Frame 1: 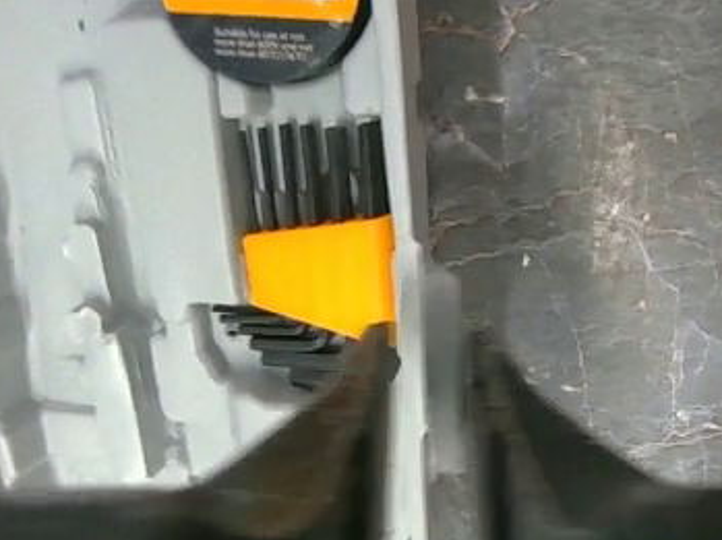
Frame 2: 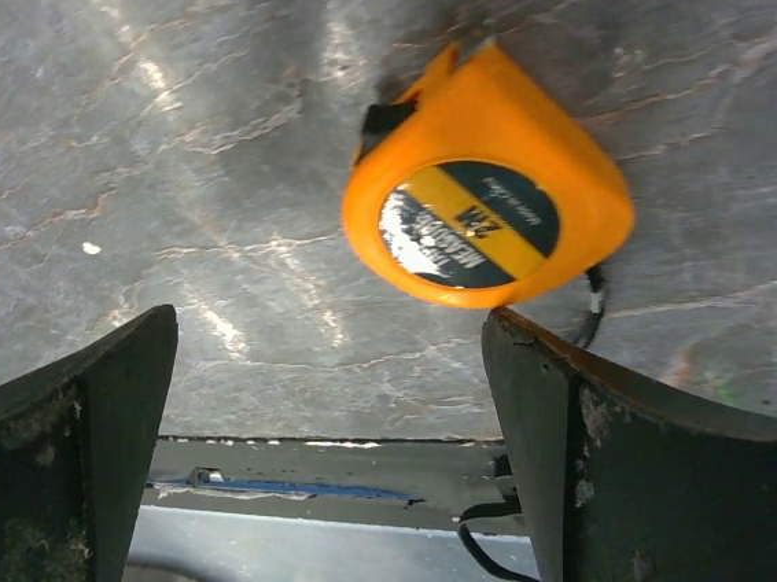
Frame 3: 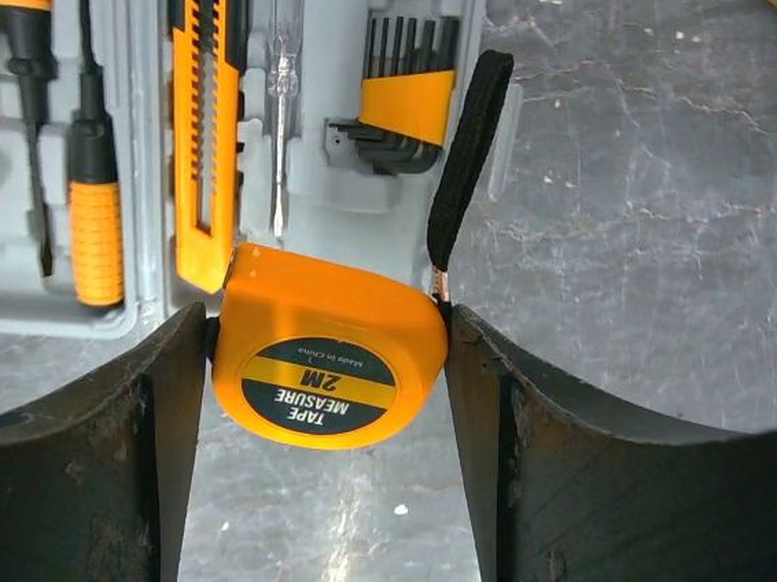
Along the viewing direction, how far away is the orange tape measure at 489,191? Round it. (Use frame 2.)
4 in

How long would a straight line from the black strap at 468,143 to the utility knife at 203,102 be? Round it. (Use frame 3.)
5 in

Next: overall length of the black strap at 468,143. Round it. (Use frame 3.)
2 in

